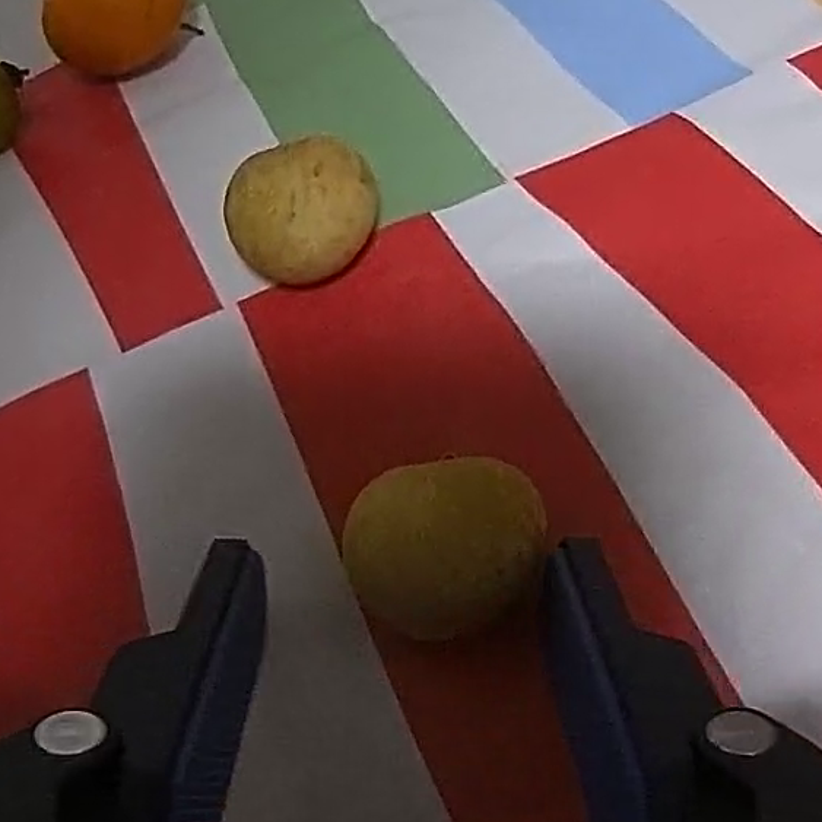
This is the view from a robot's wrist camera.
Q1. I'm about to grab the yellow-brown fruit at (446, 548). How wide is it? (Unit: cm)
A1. 2.8cm

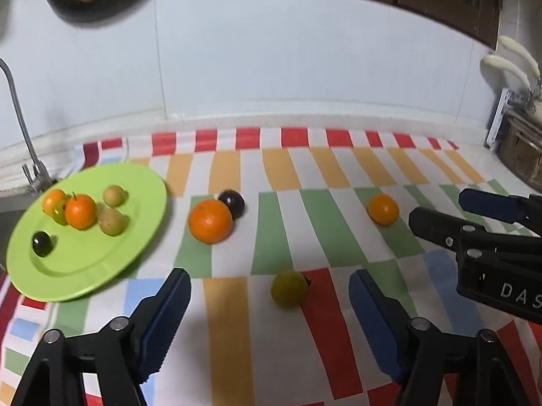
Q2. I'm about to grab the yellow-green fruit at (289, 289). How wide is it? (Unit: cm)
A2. 2.8cm

